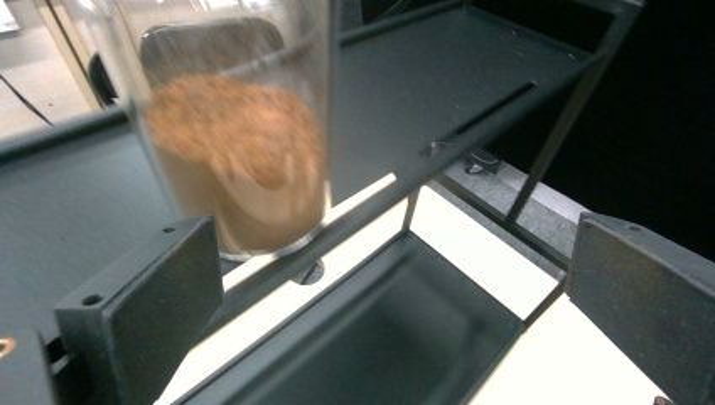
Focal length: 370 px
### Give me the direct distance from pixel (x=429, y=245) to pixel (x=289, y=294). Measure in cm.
~20.0 cm

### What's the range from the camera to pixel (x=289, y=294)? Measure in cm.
~44.1 cm

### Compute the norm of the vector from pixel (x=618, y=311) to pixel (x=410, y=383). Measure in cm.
~34.0 cm

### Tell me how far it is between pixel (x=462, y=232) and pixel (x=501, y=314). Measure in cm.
~13.7 cm

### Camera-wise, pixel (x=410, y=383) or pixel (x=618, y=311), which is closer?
Pixel (x=618, y=311)

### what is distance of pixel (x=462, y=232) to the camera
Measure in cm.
~54.1 cm

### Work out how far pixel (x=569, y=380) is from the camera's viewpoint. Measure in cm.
~40.3 cm

